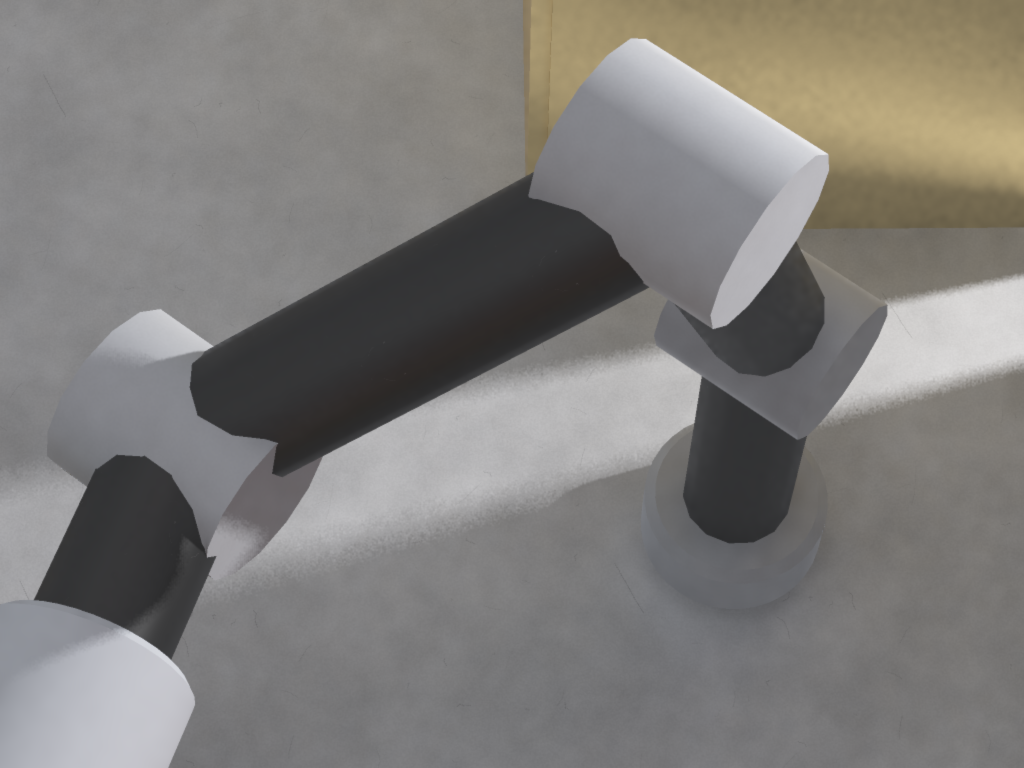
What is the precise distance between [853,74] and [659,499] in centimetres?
17.9

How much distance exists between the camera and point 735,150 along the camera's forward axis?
70.2 cm

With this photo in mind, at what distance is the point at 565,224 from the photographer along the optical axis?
0.719 meters

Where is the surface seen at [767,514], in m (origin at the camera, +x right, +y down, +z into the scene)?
(0.097, 0.049, 1.036)

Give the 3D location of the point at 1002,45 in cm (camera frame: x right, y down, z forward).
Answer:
(18.4, -12.7, 103.0)

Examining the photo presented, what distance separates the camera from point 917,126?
108.2 cm

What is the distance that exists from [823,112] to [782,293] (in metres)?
0.272

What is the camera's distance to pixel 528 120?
42.66 inches

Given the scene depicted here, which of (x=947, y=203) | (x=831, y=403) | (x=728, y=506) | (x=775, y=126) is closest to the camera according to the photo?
(x=775, y=126)

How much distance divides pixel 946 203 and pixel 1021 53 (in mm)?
115

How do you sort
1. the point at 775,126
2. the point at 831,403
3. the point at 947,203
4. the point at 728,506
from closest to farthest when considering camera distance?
the point at 775,126 < the point at 831,403 < the point at 728,506 < the point at 947,203

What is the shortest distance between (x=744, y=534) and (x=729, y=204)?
0.368 meters

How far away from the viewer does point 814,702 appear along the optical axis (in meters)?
1.065

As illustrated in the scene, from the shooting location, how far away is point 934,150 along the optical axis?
1099 millimetres

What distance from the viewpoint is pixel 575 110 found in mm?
709

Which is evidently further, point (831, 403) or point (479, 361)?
point (831, 403)

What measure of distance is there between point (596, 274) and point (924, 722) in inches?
15.73

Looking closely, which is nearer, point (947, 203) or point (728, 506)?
point (728, 506)

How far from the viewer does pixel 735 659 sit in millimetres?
1072

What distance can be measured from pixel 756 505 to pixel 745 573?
0.039 m

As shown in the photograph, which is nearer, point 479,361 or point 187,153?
point 479,361

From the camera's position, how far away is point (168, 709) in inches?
28.91

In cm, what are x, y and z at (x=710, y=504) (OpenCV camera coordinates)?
(7.5, 4.5, 103.2)
